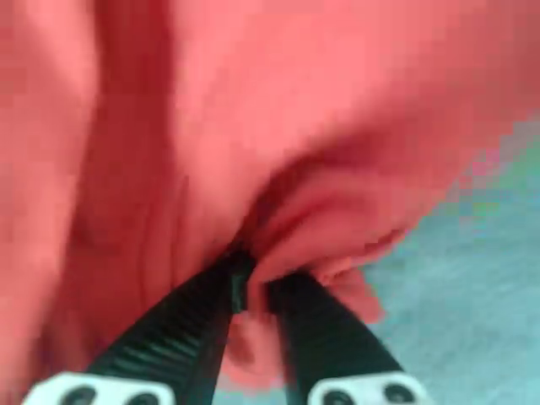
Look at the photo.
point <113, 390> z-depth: 7.4 cm
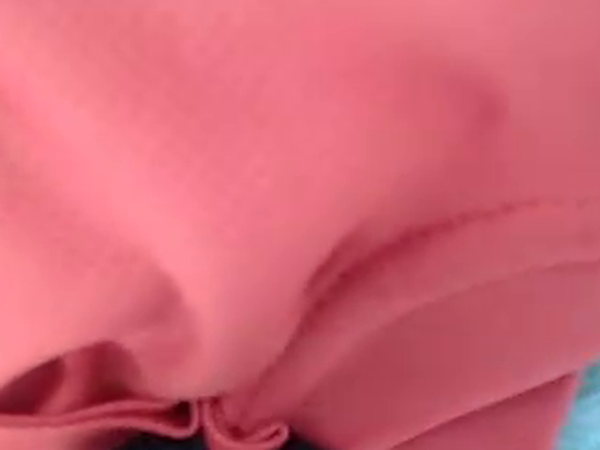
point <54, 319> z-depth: 11.1 cm
